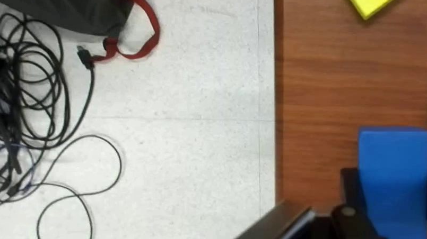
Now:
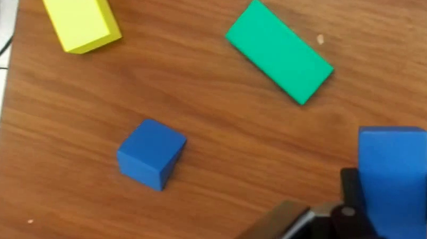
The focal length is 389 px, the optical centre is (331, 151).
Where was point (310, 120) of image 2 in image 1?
out of view
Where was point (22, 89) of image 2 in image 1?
[307, 80]
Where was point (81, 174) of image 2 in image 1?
hidden
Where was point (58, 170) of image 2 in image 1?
hidden
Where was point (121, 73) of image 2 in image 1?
[415, 29]
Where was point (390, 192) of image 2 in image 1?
moved
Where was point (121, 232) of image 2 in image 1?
out of view
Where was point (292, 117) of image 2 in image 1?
out of view
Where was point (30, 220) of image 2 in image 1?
hidden
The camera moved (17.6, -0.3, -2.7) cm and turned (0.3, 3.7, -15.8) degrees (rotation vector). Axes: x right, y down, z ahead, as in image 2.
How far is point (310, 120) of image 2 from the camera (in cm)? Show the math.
Match in image 1: out of view, so can't triangulate
Estimated depth ≈ 23.9 cm
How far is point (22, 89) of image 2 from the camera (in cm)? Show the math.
Match in image 1: (307, 80)
Lens distortion: small
Corrected for the turn = (307, 80) rotated by (-0.3, -3.7, 15.8) degrees = (302, 74)
Parallax in x = 302 − 22 = 280 px
Pixels from centre = 302 − 331 = -29 px
Depth = (focal length × move right − pixels from centre × move ahead) / parallax = (389 × 17.6 − (-29) × (-2.7)) / 280 = (6846.4 − 78.3) / 280 = 6768.1 / 280 = 24.2 cm
